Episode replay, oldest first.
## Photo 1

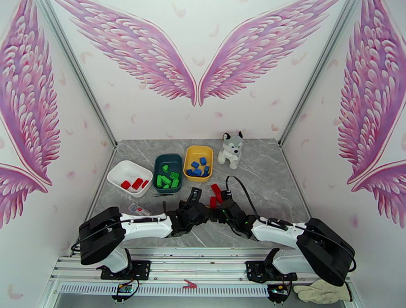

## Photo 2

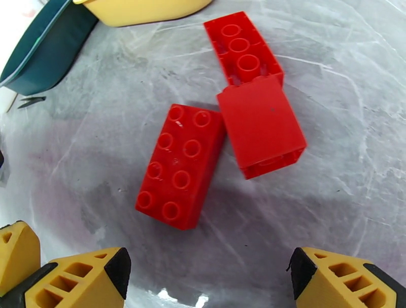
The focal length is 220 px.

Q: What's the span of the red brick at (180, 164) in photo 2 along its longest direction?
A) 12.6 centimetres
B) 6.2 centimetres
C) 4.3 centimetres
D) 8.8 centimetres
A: B)
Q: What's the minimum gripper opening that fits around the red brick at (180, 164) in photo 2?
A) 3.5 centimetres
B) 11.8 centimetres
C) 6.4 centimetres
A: A)
